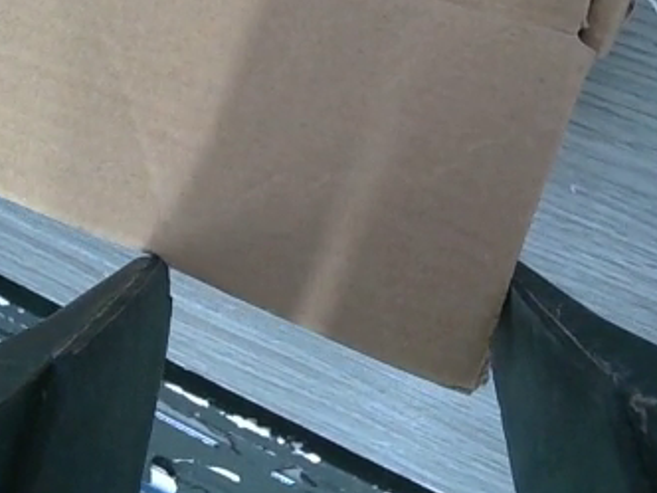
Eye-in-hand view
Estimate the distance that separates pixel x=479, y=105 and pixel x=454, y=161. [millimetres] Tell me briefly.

Best guess: 10 mm.

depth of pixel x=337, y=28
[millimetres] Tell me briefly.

124 mm from the camera.

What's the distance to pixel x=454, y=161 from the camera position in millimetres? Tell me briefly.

Maybe 123 mm.

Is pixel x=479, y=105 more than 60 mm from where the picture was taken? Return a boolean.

True

